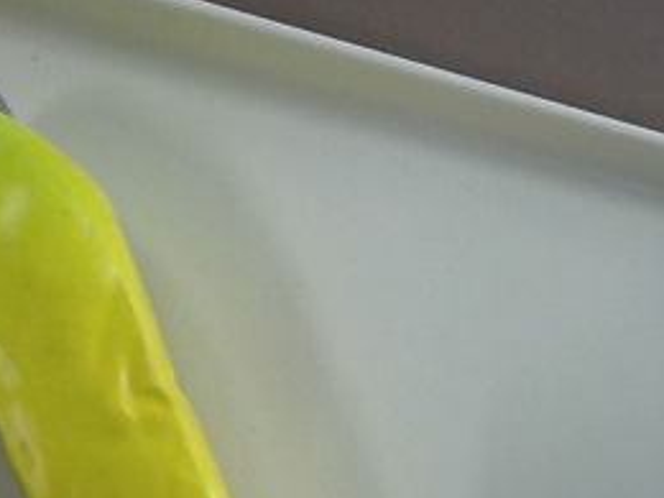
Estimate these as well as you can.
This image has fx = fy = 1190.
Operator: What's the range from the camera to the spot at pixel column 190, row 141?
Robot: Approx. 0.233 m.
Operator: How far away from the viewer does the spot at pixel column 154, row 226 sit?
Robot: Approx. 0.230 m.
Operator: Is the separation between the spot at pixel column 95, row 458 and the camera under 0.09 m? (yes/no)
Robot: No.
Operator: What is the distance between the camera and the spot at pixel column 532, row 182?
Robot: Approx. 0.242 m.
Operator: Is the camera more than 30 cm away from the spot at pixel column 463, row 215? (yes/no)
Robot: No.
